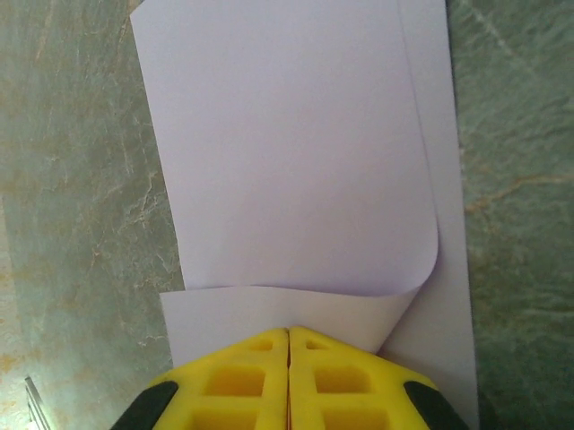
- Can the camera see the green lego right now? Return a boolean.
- false
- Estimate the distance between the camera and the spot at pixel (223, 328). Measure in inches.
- 4.8 in
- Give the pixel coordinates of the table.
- (81, 134)
